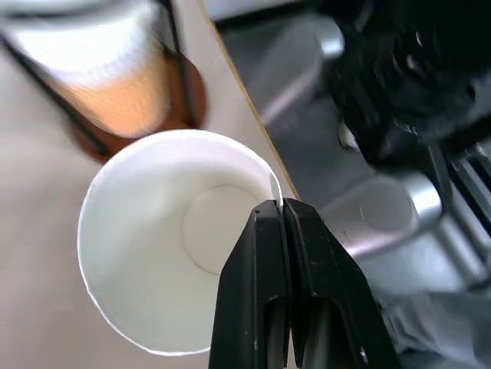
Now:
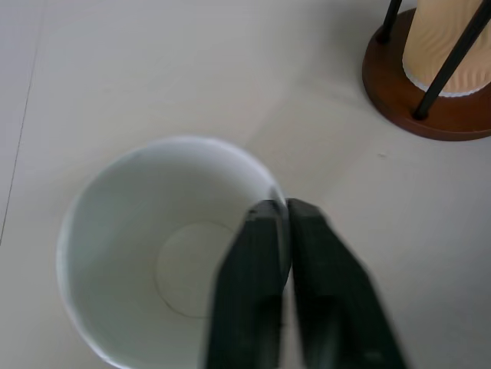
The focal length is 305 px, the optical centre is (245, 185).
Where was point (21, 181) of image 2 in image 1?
out of view
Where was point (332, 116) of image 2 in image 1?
[57, 169]
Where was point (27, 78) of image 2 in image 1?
out of view
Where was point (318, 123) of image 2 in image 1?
[43, 179]
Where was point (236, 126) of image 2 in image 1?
out of view
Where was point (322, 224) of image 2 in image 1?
on the gripper
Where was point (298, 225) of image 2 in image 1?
on the gripper
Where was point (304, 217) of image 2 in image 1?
on the gripper
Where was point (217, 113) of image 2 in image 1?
out of view
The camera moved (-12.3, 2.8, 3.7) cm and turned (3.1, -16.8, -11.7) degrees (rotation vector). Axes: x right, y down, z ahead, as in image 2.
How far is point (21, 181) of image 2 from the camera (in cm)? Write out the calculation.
Same point in image 1: out of view, so can't triangulate
Estimated depth ≈ 22.5 cm
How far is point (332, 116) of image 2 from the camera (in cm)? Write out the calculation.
Same point in image 1: (57, 169)
Lens distortion: small
Corrected for the turn = (57, 169) rotated by (-3.1, 16.8, 11.7) degrees = (169, 162)
Parallax in x = 169 − 332 = -163 px
Pixels from centre = 169 − 245 = -76 px
Depth = (focal length × move right − pixels from centre × move ahead) ÷ parallax = (305 × (-12.3) − (-76) × 3.7) ÷ (-163) = (-3751.5 − (-281.2)) ÷ (-163) = -3470.3 ÷ (-163) = 21.3 cm
